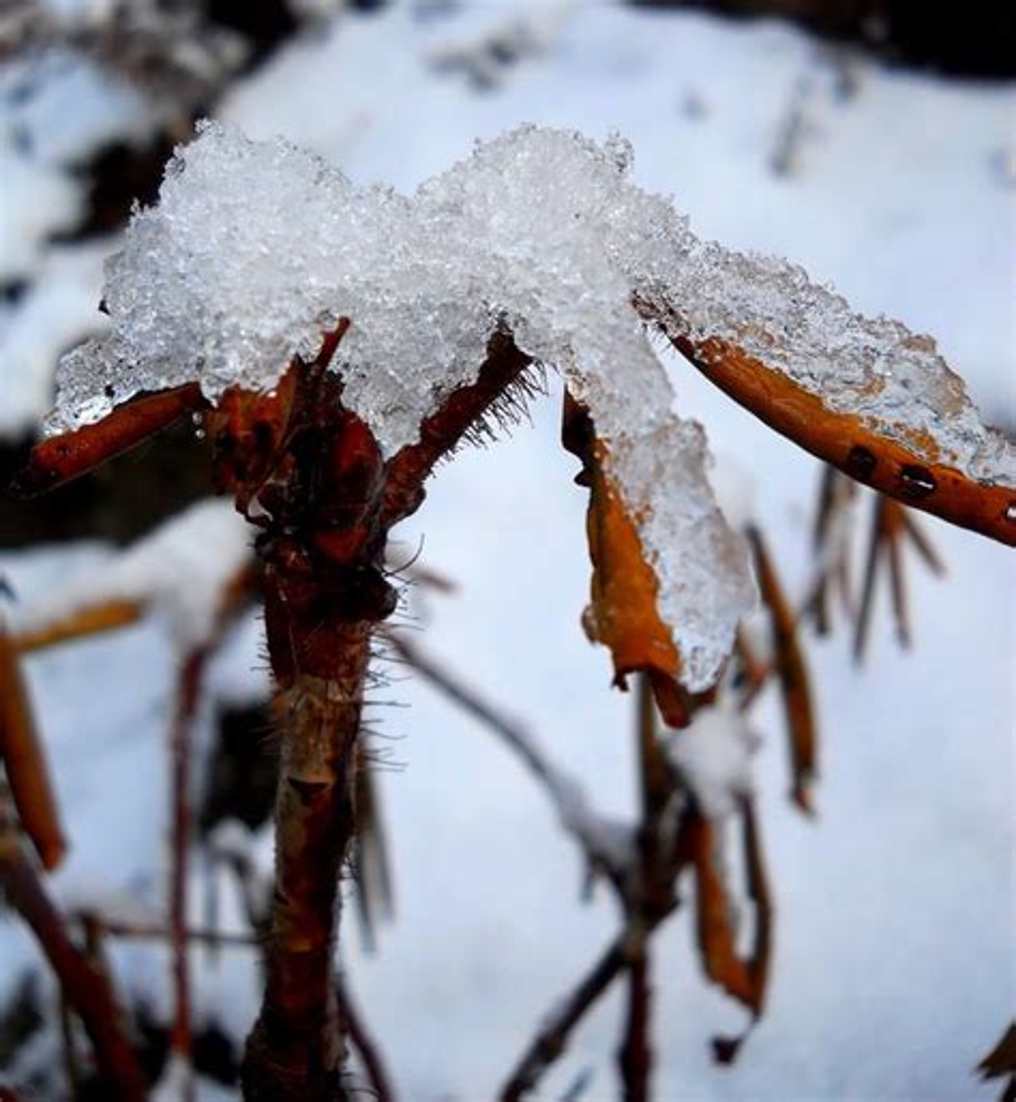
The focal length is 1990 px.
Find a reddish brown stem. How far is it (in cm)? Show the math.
Position in the image: (183, 852)
Edge pixels: (183, 1100), (196, 650)
Apparent size = sqrt((196 - 183)**2 + (1100 - 650)**2) = 450 px
Real size ~ 9.2 cm
Depth = focal length * real size / apparent size = 1990 * 9.2 / 450 = 40.7 cm
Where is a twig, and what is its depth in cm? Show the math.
Position in the image: (528, 755)
Edge pixels: (389, 629), (624, 862)
Apparent size = sqrt((624 - 389)**2 + (862 - 629)**2) = 331 px
Real size ~ 7.0 cm
Depth = focal length * real size / apparent size = 1990 * 7.0 / 331 = 42.1 cm
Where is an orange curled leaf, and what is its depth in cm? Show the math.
Position in the image: (622, 579)
Edge pixels: (566, 395), (674, 725)
Apparent size = sqrt((674 - 566)**2 + (725 - 395)**2) = 347 px
Real size ~ 3.7 cm
Depth = focal length * real size / apparent size = 1990 * 3.7 / 347 = 21.2 cm
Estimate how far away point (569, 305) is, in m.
0.227
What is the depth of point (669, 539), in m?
0.215
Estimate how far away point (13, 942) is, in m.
0.515
